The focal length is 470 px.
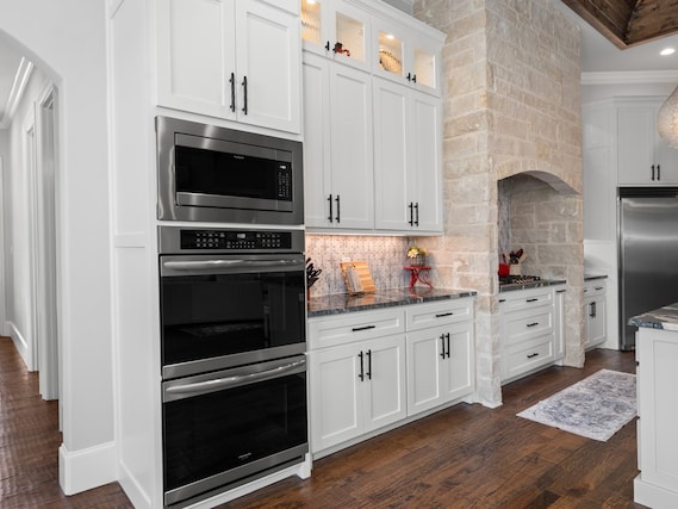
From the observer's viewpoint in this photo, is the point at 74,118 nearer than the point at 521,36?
Yes

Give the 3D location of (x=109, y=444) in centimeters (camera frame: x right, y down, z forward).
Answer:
(-127, 104, 262)

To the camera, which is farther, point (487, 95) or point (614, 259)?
point (614, 259)

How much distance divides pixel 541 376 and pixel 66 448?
380 centimetres

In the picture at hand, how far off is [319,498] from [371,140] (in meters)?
2.28

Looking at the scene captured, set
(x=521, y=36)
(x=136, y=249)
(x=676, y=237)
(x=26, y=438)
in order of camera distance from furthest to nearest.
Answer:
(x=676, y=237)
(x=521, y=36)
(x=26, y=438)
(x=136, y=249)

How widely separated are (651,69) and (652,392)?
15.6 ft

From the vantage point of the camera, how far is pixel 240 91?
2340 mm

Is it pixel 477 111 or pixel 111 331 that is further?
pixel 477 111

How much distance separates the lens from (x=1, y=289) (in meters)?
6.84

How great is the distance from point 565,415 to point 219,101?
310 centimetres

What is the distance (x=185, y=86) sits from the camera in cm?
216

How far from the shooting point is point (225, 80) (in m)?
2.29

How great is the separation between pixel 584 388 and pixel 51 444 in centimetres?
404

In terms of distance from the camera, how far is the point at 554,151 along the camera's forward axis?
4341mm

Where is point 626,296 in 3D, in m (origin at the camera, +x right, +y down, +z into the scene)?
(3.31, 0.48, 5.40)

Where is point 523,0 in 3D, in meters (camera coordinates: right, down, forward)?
(1.56, -2.14, 3.96)

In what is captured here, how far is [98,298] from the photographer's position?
259 centimetres

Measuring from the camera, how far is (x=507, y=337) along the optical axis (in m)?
3.93

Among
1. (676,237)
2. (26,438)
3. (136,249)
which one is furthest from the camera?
(676,237)

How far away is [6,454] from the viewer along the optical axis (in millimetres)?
2924

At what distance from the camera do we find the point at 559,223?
474cm

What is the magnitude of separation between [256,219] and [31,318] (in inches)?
145
